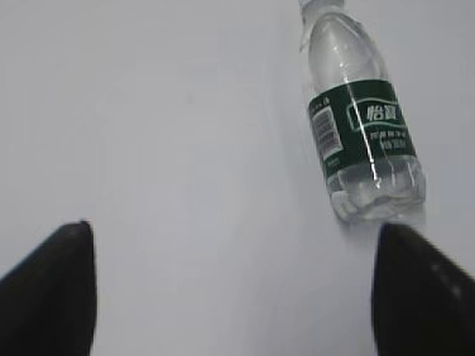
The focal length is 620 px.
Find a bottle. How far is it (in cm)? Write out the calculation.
Pixel: (373, 171)
Edges: (309, 116), (393, 92)
Apparent size = √((393 − 309)² + (116 − 92)²) = 87 px
True size ≈ 5.6 cm
Distance = focal length × true size ÷ apparent size = 620 × 5.6 ÷ 87 = 39.9 cm
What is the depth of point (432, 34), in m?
0.472
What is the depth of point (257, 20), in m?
0.492
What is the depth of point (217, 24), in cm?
49.3
